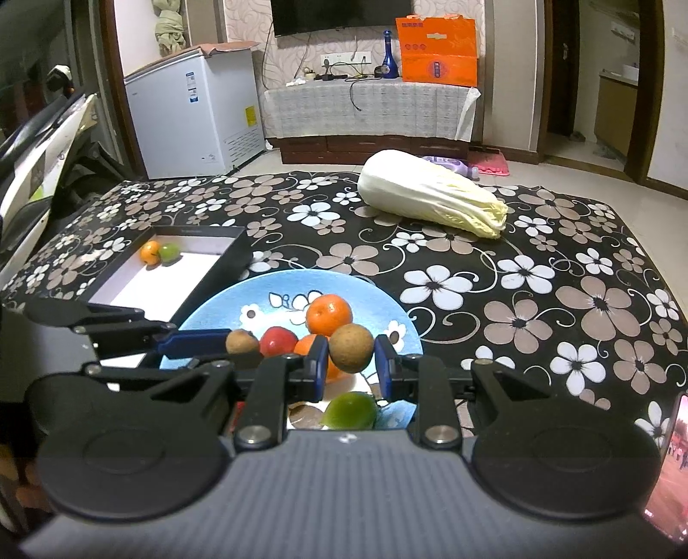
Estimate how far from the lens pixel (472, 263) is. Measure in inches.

13.7 in

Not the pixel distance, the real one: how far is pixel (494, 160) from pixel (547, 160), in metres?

0.597 m

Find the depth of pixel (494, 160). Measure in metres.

1.771 m

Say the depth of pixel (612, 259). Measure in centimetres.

32.6 cm

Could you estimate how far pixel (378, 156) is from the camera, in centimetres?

41.6 cm

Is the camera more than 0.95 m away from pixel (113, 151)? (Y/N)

Y

